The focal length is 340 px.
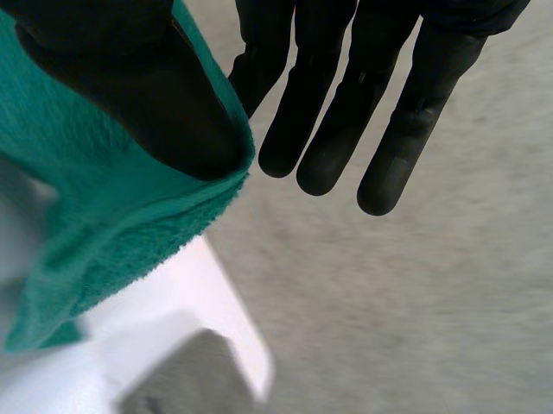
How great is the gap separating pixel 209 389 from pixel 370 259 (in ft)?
1.324

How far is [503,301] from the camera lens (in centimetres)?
65.6

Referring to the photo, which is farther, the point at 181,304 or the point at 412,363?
the point at 412,363

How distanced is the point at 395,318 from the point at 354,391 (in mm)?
195

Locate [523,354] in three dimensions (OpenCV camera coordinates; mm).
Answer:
(491, 297, 663)

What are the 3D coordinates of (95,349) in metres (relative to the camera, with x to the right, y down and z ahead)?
(-0.205, 0.168, 0.389)

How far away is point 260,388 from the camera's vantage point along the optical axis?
674 mm

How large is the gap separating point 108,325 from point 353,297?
0.481 meters

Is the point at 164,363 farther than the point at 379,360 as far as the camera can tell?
No

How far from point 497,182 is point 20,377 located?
751 mm

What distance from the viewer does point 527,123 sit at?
1.987 feet

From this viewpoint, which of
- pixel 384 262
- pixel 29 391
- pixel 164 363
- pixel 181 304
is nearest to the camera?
pixel 29 391

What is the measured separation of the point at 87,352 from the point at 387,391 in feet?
2.045

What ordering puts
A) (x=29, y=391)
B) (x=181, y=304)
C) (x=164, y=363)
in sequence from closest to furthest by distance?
1. (x=29, y=391)
2. (x=164, y=363)
3. (x=181, y=304)

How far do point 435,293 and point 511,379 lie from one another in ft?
0.747

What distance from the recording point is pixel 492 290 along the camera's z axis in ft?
2.158

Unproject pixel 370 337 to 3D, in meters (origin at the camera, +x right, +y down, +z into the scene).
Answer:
(0.206, 0.285, 0.722)

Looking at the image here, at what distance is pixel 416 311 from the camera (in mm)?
694

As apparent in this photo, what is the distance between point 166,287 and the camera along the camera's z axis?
556mm

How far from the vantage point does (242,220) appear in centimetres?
74.4

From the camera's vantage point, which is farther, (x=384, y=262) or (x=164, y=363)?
(x=384, y=262)

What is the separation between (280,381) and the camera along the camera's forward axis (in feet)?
2.568

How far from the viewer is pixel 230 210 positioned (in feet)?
2.455
